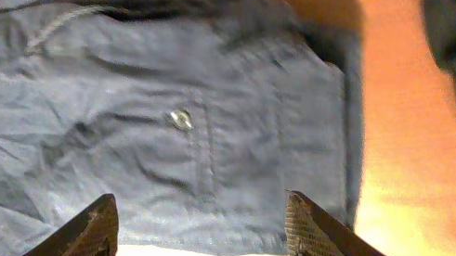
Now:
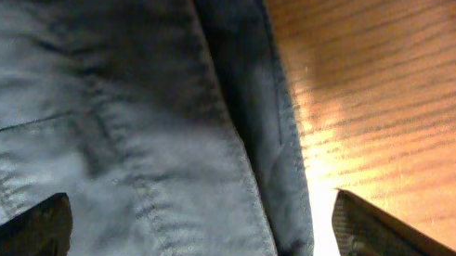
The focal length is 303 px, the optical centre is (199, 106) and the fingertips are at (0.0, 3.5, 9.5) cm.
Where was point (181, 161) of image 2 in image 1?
[311, 140]
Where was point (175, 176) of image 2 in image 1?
[305, 149]
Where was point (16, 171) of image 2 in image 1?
[223, 134]
